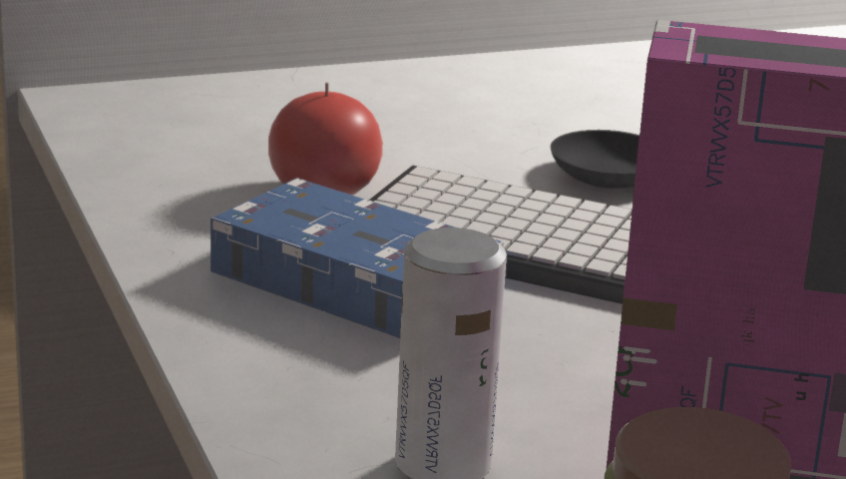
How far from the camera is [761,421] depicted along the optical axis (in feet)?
2.726

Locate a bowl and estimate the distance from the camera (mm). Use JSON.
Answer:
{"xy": [598, 157], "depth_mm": 1405}

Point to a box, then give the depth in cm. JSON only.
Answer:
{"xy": [320, 250], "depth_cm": 113.5}

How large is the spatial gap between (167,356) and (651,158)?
0.402 metres

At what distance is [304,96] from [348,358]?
0.276m

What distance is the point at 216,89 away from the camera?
1.527m

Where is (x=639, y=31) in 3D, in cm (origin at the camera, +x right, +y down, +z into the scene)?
(20.8, -19.9, 170.3)

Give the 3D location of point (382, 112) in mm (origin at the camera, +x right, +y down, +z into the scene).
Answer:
(-34, -107, 1493)

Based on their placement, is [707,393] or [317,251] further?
[317,251]

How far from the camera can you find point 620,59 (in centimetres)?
165.3

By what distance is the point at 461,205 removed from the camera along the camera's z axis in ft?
4.177

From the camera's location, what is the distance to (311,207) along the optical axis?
1.200m

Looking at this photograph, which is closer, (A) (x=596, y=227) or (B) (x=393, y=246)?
(B) (x=393, y=246)

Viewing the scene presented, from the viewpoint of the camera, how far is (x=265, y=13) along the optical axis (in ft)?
5.114

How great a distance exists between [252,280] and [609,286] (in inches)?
9.24

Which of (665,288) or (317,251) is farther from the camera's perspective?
(317,251)

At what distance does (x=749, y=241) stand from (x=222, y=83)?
2.697 feet

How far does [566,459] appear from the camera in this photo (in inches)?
38.99

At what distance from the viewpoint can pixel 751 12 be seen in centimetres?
174.1
